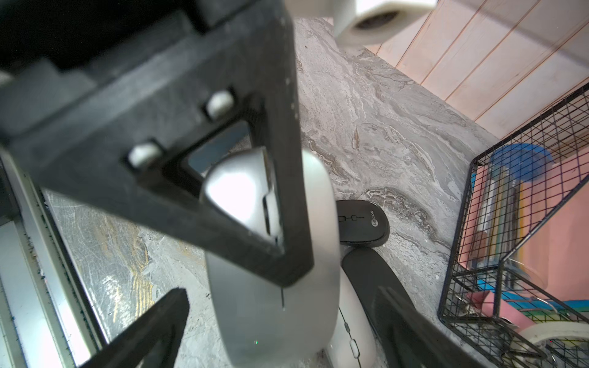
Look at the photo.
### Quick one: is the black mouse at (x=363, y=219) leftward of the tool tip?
nope

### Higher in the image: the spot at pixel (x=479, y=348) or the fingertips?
the fingertips

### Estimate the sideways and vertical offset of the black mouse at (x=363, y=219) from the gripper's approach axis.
right: 10.3 cm; down: 7.5 cm

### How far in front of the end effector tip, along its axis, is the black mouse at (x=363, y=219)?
16.0 cm

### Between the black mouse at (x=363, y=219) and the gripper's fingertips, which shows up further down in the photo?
the gripper's fingertips

